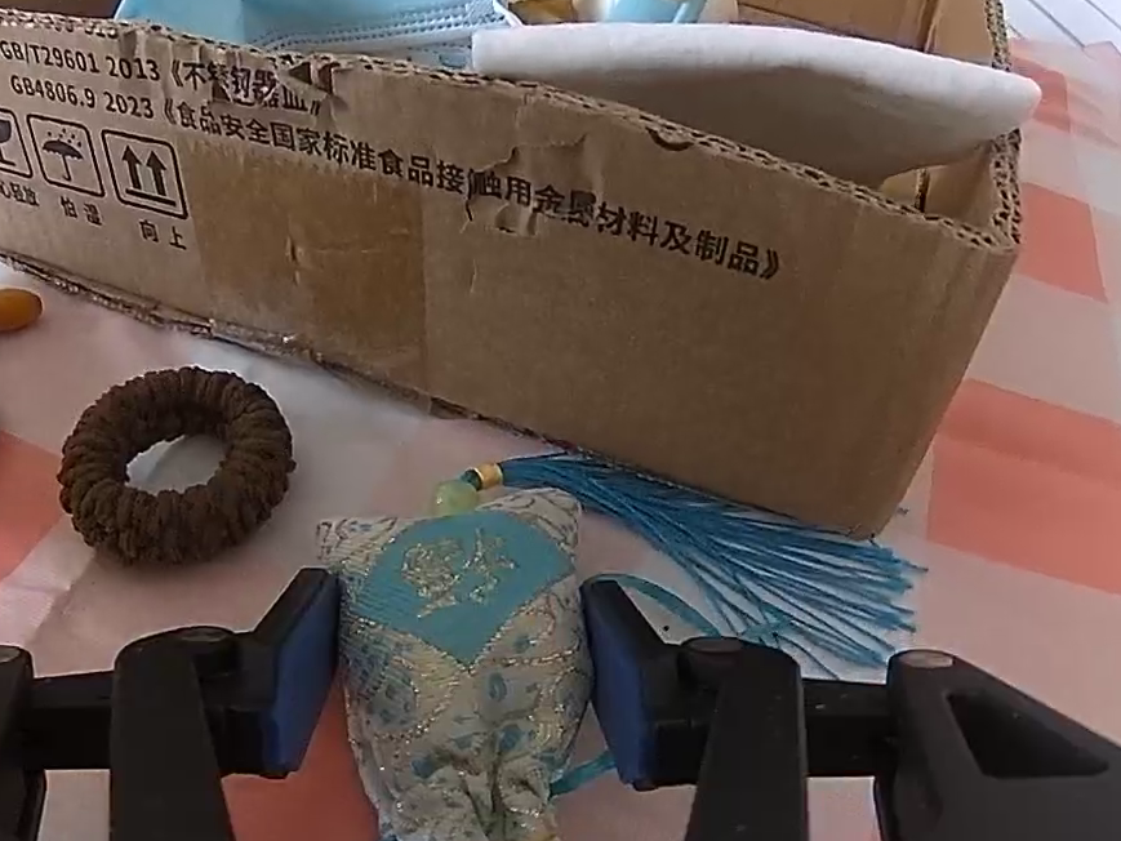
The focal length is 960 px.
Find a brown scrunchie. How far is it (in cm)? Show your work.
Pixel: (188, 524)
Endpoints: (59, 467), (293, 462)
Apparent span = √((293 - 59)² + (467 - 462)²) = 234 px
Actual span ≈ 4.6 cm
Depth = focal length · actual span / apparent span = 960 · 4.6 / 234 = 18.9 cm
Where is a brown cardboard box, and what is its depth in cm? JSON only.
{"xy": [605, 279], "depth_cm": 16.1}
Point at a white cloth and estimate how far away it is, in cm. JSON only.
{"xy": [863, 110], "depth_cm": 14.7}
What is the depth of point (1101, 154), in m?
0.304
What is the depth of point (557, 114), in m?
0.143
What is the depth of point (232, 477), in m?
0.180
